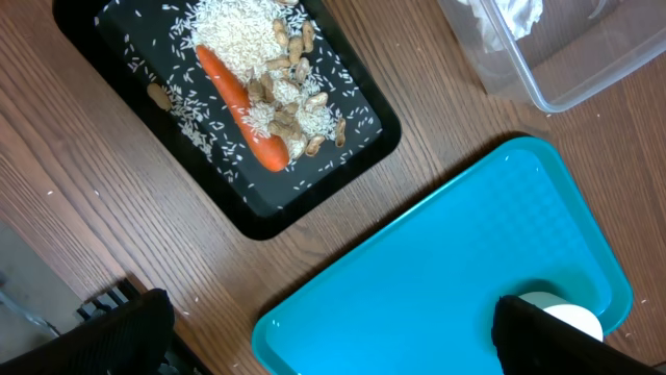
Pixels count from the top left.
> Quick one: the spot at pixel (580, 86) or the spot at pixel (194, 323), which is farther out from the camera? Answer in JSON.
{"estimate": "spot at pixel (194, 323)"}
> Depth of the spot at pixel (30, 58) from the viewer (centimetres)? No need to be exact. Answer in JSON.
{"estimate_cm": 31}
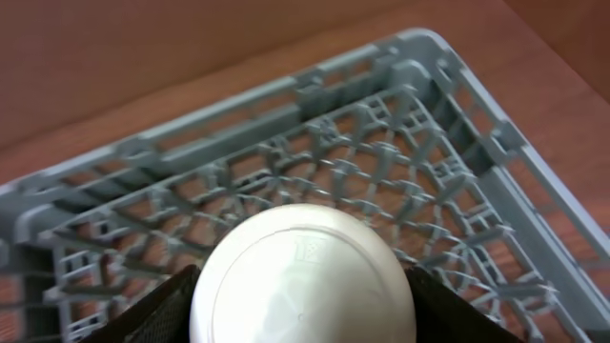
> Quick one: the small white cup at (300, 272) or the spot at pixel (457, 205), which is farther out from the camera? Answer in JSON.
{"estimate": "spot at pixel (457, 205)"}
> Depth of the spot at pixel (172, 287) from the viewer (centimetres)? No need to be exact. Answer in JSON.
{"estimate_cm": 8}
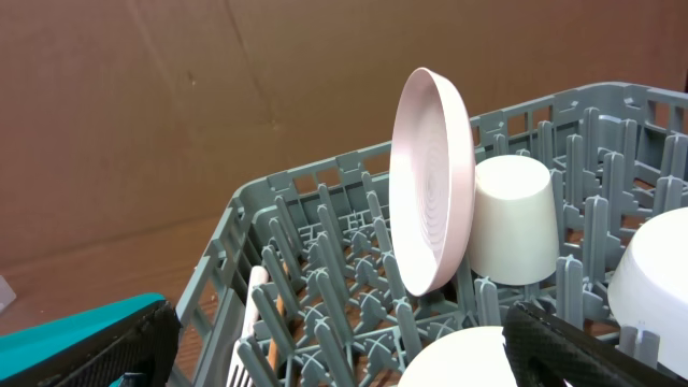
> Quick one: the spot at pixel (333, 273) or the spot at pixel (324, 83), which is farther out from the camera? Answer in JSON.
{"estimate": "spot at pixel (324, 83)"}
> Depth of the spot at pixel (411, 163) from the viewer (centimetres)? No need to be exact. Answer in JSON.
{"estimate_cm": 36}
